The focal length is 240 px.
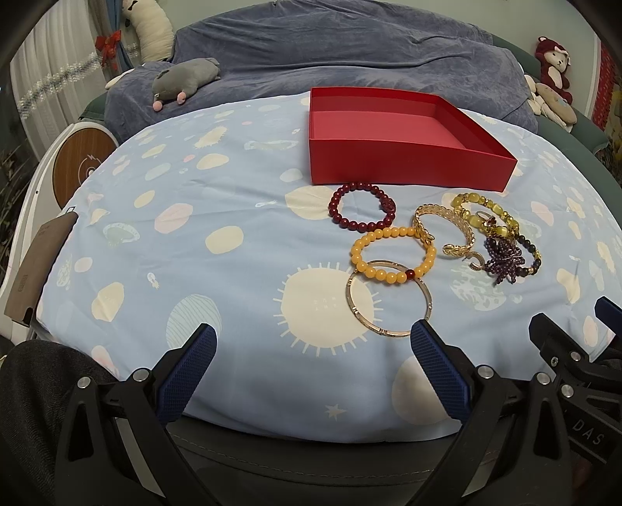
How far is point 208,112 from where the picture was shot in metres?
0.462

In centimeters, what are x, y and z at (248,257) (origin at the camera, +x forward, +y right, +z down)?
(18.2, -4.9, 0.4)

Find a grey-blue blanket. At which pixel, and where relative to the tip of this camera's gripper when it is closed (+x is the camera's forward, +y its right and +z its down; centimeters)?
(350,55), offset (80.7, 20.8, -108.2)

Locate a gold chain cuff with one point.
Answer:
(465, 230)

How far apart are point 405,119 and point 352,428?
434 mm

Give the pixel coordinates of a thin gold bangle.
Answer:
(352, 304)

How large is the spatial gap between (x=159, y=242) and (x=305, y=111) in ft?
1.108

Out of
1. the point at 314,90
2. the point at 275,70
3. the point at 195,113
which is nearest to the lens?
the point at 314,90

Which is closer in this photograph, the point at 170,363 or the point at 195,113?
the point at 170,363

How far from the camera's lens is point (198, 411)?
0.373 feet

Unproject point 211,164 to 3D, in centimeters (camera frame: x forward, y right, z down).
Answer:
(28.3, -13.3, -11.8)

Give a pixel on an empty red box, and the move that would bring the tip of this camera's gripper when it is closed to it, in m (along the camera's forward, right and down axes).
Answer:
(389, 164), offset (0.080, 0.075, -0.120)

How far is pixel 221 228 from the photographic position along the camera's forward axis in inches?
8.06

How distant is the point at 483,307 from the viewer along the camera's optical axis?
0.139 m

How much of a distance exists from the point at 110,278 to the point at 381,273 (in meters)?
0.246

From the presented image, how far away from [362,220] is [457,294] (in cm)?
9.9

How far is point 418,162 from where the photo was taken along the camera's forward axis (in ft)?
0.673

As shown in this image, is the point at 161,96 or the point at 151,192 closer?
the point at 151,192

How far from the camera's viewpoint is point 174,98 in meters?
0.806

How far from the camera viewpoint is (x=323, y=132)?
0.315 meters

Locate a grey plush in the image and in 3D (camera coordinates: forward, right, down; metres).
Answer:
(187, 80), at (0.772, -0.567, -0.787)

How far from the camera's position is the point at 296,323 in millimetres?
146
